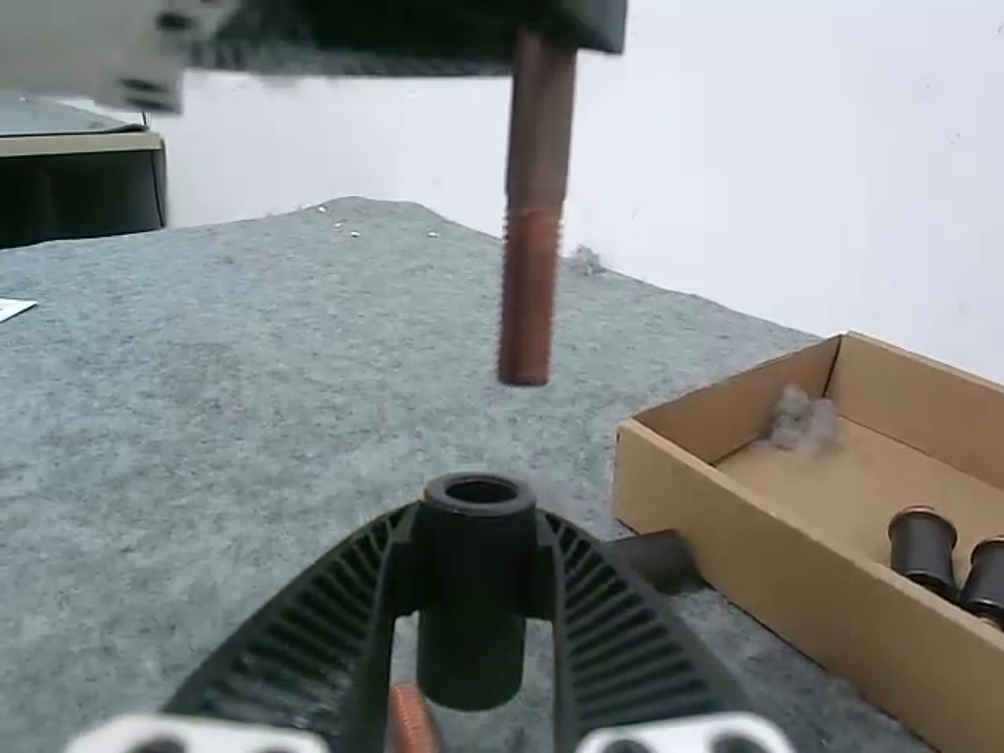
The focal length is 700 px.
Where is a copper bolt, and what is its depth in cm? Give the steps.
Position in the image: (545, 63)
Endpoints: (520, 385), (547, 41)
Apparent size = sqrt((547 - 520)**2 + (385 - 41)**2) = 345 px
True size ~ 5.1 cm
Depth = focal length * true size / apparent size = 700 * 5.1 / 345 = 10.3 cm
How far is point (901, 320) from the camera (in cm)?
41.4
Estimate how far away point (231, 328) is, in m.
0.416
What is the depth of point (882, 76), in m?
0.384
